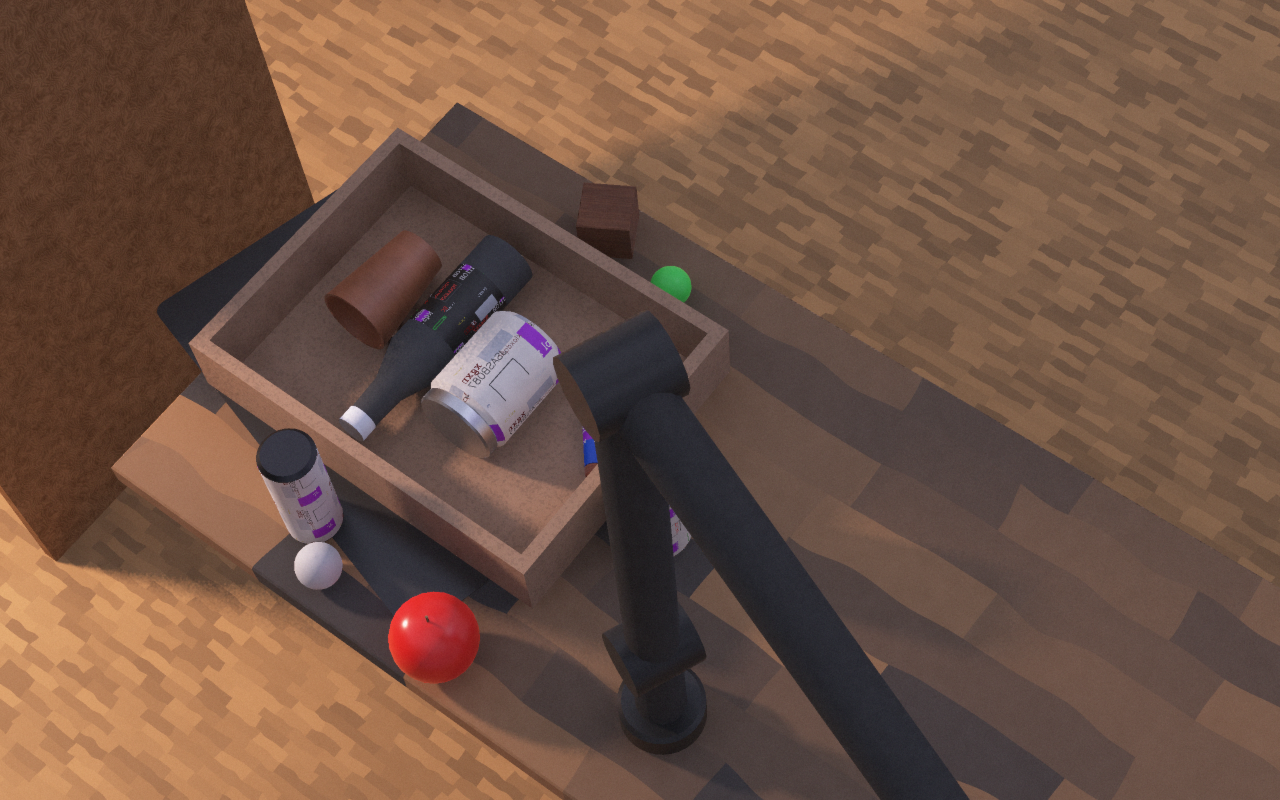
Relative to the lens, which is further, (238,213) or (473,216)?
(238,213)

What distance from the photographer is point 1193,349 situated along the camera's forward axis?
262.9cm

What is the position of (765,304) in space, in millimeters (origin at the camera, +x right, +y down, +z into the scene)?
(121, -92, 1979)

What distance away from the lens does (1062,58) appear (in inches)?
112.77

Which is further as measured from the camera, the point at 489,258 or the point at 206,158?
the point at 206,158

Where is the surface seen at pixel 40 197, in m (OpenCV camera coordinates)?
(-0.634, -0.214, 2.175)

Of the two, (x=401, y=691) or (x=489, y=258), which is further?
(x=401, y=691)

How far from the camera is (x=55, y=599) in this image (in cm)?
255.1

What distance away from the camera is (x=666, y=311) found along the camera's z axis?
1900mm

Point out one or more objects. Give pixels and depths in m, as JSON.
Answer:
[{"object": "bottle", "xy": [440, 330], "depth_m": 1.914}, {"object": "cup", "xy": [384, 289], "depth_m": 1.929}]

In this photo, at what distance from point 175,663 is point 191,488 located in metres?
0.646

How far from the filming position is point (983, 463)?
1.883 m

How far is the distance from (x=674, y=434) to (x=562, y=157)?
164.3 centimetres

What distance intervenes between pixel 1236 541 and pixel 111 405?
1375 mm

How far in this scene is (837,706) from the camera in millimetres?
1238

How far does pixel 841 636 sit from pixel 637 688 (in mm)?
410

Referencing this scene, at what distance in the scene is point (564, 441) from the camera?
6.282 feet

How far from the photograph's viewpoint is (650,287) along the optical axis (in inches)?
75.04
